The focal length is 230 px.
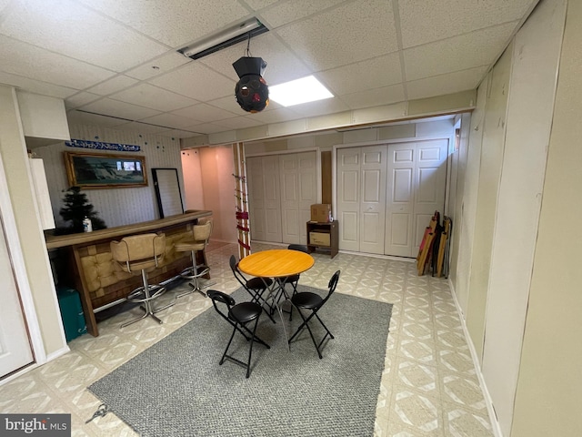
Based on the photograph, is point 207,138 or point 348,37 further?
point 207,138

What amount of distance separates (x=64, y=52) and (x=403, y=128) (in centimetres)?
455

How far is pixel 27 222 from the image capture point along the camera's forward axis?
83.8 inches

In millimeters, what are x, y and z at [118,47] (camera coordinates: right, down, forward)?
(-1206, -1193, 1598)

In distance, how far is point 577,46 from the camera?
0.93 metres

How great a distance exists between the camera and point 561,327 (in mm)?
941

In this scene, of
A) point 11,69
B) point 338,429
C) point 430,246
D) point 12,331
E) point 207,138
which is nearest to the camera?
point 338,429

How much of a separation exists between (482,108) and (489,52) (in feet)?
2.02

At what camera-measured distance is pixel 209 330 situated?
102 inches

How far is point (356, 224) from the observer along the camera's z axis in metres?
4.97

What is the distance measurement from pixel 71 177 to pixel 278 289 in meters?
3.48

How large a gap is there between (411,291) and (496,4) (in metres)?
3.12

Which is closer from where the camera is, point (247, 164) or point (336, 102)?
point (336, 102)

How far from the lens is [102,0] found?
1165 mm

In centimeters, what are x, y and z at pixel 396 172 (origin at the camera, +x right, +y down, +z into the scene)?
(205, -89, 445)

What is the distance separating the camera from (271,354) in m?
2.20

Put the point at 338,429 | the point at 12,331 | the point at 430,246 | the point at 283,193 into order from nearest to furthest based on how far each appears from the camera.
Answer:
the point at 338,429 → the point at 12,331 → the point at 430,246 → the point at 283,193

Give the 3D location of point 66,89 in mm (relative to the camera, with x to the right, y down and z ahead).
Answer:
(-2192, -1258, 2232)

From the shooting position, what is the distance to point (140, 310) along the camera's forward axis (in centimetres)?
309

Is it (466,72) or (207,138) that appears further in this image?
(207,138)

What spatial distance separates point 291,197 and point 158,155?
2969 mm

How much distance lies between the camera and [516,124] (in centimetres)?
143

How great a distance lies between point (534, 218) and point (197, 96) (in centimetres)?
304
